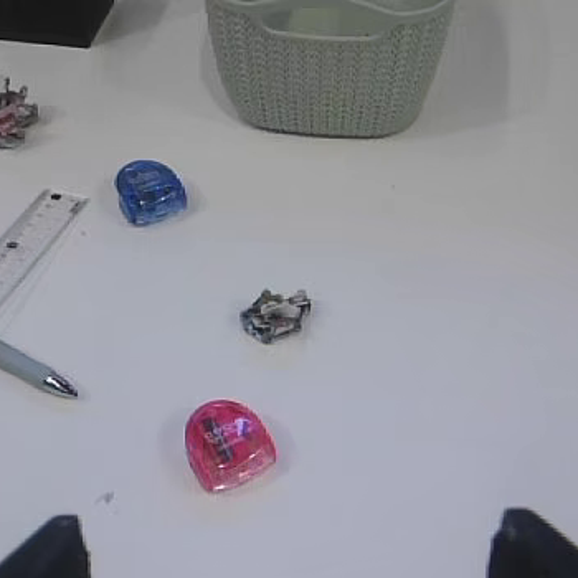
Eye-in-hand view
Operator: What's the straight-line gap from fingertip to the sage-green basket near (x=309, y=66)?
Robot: about 41.3 centimetres
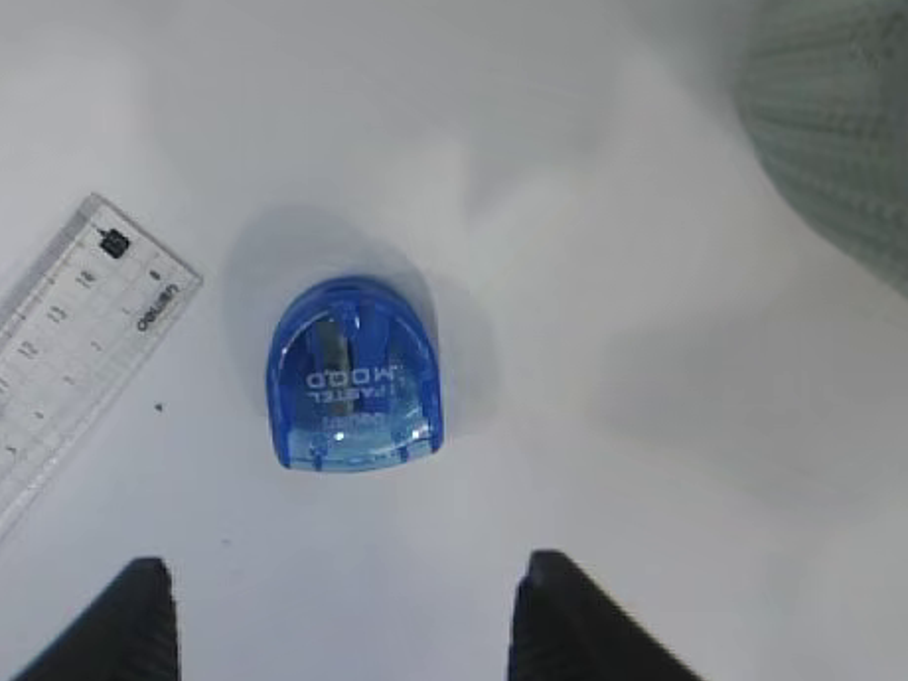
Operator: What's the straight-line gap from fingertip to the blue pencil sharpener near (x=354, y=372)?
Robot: about 8.1 centimetres
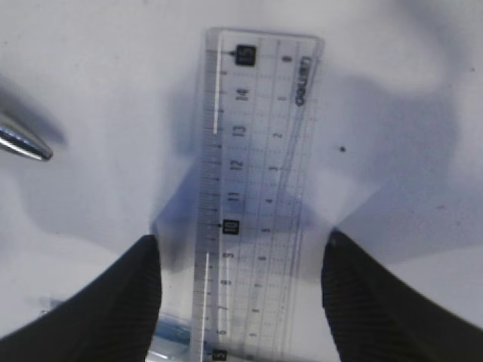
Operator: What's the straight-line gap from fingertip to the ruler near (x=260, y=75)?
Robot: about 5.5 centimetres
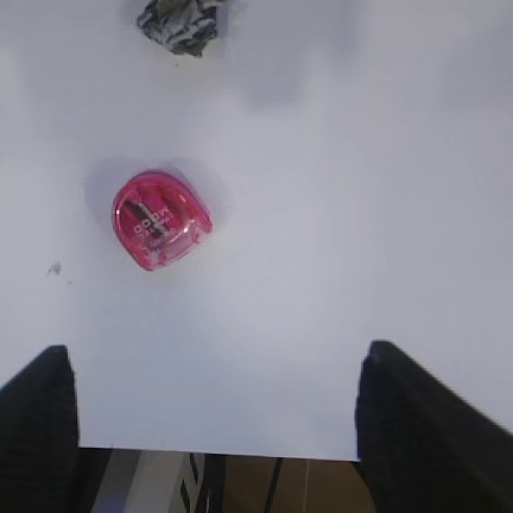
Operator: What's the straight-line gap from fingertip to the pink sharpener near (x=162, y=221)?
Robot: about 13.4 centimetres
